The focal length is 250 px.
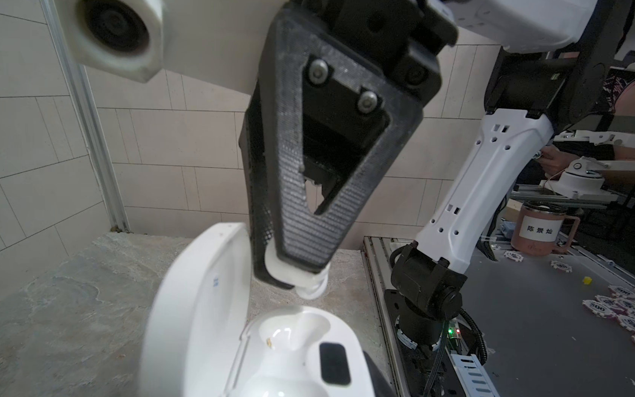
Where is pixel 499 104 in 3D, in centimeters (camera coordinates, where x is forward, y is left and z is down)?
(34.9, -22.9, -11.1)

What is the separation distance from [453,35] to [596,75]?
32.1 centimetres

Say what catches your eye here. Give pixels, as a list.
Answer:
- white pill-shaped plastic charging case (200, 331)
- small white plastic earbud (311, 289)
- open white charging case (302, 356)

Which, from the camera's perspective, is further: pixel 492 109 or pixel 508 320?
pixel 508 320

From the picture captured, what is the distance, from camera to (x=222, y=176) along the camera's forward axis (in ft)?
2.197

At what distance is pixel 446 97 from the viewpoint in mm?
607

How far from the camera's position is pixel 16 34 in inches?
18.90

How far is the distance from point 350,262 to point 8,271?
0.727m

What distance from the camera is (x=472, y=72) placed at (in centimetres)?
59.1

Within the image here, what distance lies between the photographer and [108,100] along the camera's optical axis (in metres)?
0.605

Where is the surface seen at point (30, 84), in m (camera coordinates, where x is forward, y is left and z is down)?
(0.503, 0.601, -0.223)

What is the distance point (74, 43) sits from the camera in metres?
0.088

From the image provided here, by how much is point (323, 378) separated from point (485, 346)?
19.03 inches

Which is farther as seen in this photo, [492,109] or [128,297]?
[128,297]

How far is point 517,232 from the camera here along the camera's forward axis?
68.4 centimetres

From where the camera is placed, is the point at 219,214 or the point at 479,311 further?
the point at 219,214

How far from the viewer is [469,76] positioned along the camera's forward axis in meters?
0.593
